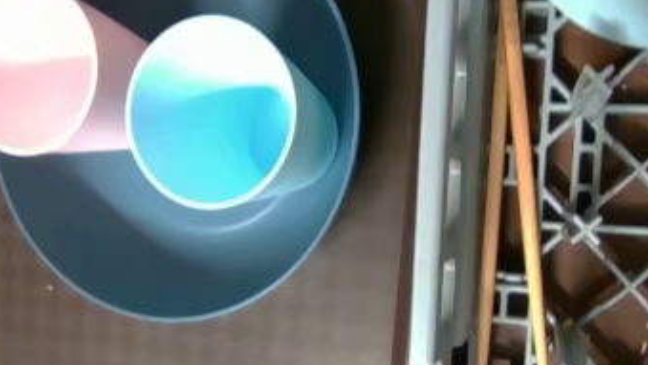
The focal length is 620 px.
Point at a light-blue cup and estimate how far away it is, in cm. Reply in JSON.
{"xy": [230, 115], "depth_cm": 31.5}
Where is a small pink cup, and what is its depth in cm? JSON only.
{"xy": [46, 54], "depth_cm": 27.2}
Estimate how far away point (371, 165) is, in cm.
32.6
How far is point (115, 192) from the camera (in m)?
0.357
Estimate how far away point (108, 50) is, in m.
0.265
